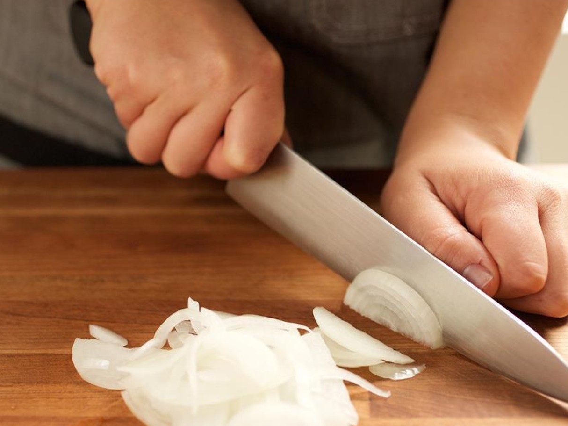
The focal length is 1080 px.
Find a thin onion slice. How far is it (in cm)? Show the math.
Pixel: (355, 338)
Edge pixels: (313, 315), (410, 362)
Size in the image = sqrt((410 - 313)**2 + (362 - 315)**2) = 108 px
Real size ~ 5.2 cm
Depth = focal length * real size / size in the image = 1080 * 5.2 / 108 = 52.0 cm
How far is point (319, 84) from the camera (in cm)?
72.7
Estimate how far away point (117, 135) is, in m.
0.75
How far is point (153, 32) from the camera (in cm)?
60.9
